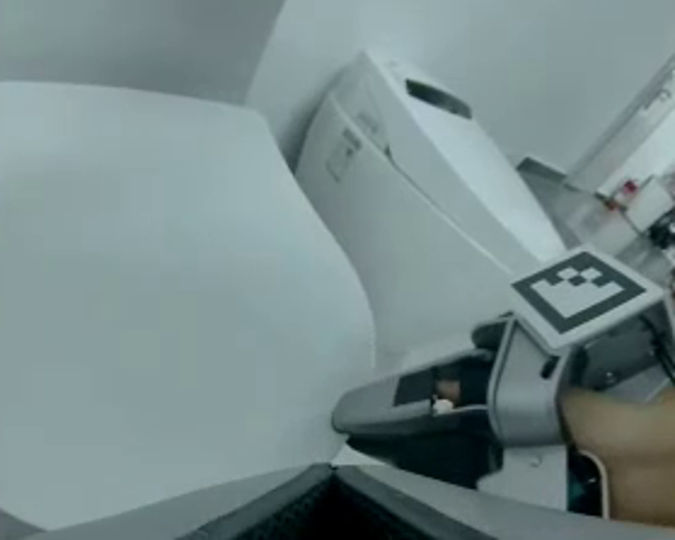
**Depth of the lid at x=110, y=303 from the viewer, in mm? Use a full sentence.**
The z-distance from the camera to the lid at x=110, y=303 is 220 mm.

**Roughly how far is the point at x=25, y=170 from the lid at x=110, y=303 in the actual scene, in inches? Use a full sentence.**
The distance separating the point at x=25, y=170 and the lid at x=110, y=303 is roughly 5.8 in.

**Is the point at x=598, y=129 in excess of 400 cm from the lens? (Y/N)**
N

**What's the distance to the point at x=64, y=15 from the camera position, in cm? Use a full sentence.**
In this image, the depth of the point at x=64, y=15 is roughly 27.5 cm.

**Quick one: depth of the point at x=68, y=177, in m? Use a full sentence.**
Measured from the camera, the point at x=68, y=177 is 0.255 m away.

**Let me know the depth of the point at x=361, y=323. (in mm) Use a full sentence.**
Measured from the camera, the point at x=361, y=323 is 331 mm away.

